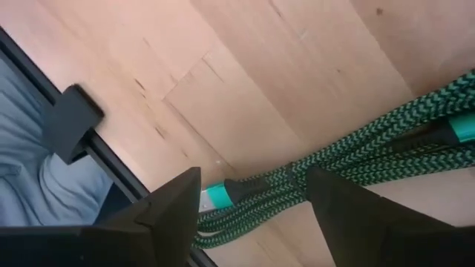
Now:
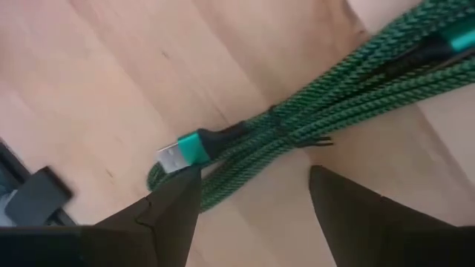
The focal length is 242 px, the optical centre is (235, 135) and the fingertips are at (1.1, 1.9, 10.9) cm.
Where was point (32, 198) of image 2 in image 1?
[64, 118]
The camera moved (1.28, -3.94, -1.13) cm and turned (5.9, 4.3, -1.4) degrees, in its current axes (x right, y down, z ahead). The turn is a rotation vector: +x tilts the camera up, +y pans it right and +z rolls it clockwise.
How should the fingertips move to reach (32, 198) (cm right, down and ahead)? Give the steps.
Match in image 1: (64, 118)
Lens distortion: small
Without the rotation = (64, 118) rotated by (-5.9, -4.3, 1.4) degrees = (36, 138)
Parallax in y = 138 - 198 = -60 px
Pixels from centre = 138 - 135 = 3 px
Depth = (focal length * move down - pixels from centre * move ahead) / parallax = (242 * (-3.94) - 3 * (-1.13)) / (-60) = (-953.48 - (-3.39)) / (-60) = -950.09 / (-60) = 15.8 cm
Right of the camera: about -13.5 cm
Down from the camera: about 4.2 cm
Offset = (right, down, depth) - fingertips = (-13.5, 4.2, 15.8) - (1.1, 1.9, 10.9) = (-14.6, 2.3, 4.9) cm
Would the fingertips close on that exact spot? no
